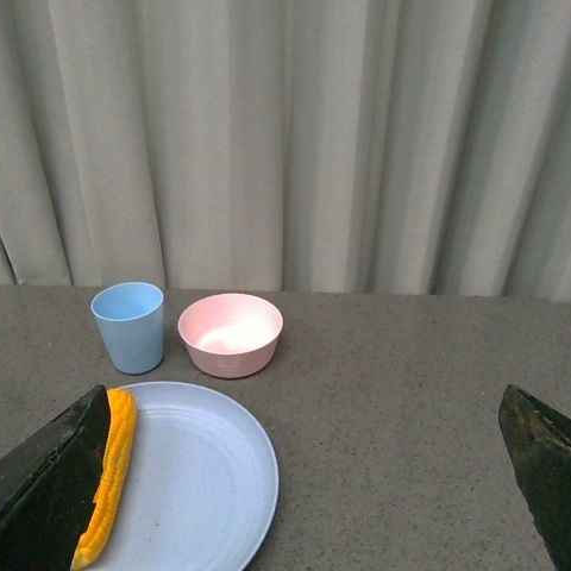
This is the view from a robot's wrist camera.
(1) The cup at pixel <138, 342> is how far from the camera?
Solution: 0.505 metres
(2) Is the cup at pixel <138, 342> leftward or rightward of the gripper?
Solution: left
